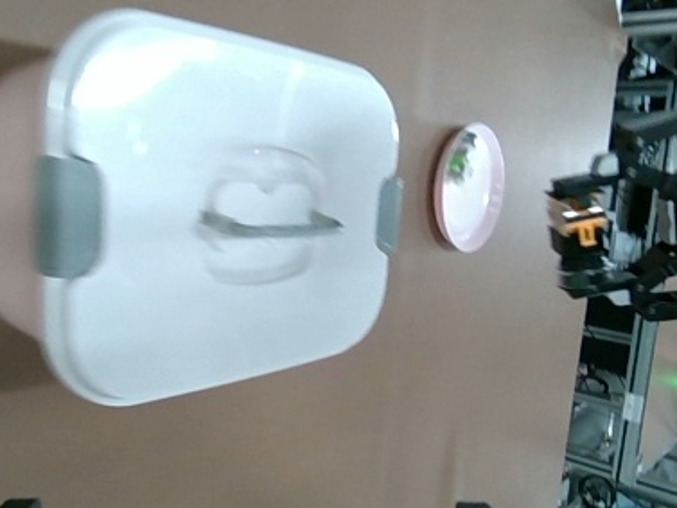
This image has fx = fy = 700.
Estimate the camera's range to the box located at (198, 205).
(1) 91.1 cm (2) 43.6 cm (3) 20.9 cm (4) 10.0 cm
(2) 43.6 cm
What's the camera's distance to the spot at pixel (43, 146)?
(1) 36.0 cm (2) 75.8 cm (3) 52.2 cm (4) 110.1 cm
(1) 36.0 cm
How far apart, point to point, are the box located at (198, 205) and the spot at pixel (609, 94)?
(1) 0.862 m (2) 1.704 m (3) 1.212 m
(3) 1.212 m
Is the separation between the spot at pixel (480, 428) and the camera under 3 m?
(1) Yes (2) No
(1) Yes
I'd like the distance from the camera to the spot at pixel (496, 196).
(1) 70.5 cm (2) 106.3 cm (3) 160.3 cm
(2) 106.3 cm
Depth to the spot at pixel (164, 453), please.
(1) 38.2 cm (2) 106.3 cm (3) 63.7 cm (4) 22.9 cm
(3) 63.7 cm
